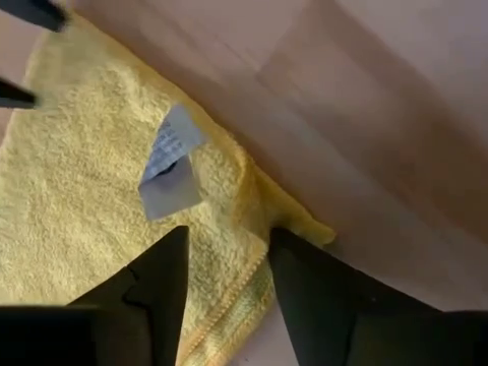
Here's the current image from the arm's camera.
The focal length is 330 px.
whats the distance to the cloth seen at (65, 229) from the gripper fingers
3 in

What lateral offset do the fingertips have to make up to be aligned with the white tag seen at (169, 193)?
1 in to the left

